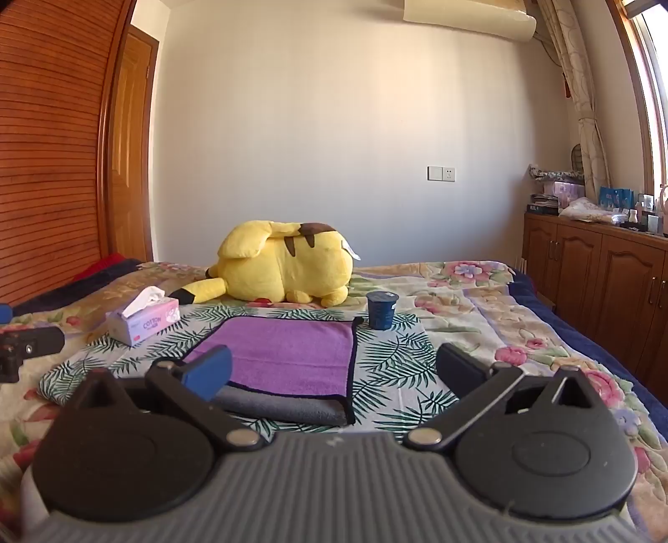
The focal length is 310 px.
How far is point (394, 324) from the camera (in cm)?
65.2
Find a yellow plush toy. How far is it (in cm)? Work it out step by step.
Position in the image: (297, 262)
Endpoints: (264, 297), (265, 221)
Size in pixels = √((265 − 264)² + (297 − 221)²) = 76 px
True size ≈ 21.4 cm
Distance from the camera = focal length × true size ÷ size in pixels = 310 × 21.4 ÷ 76 = 87.3 cm
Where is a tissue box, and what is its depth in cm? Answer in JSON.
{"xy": [151, 319], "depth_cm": 54.5}
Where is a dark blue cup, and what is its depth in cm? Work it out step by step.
Position in the image: (381, 304)
Endpoints: (382, 291), (382, 329)
Size in pixels = 329 − 291 = 38 px
True size ≈ 7.9 cm
Distance from the camera = focal length × true size ÷ size in pixels = 310 × 7.9 ÷ 38 = 64.4 cm
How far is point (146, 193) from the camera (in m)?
1.780
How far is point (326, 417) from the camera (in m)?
0.340
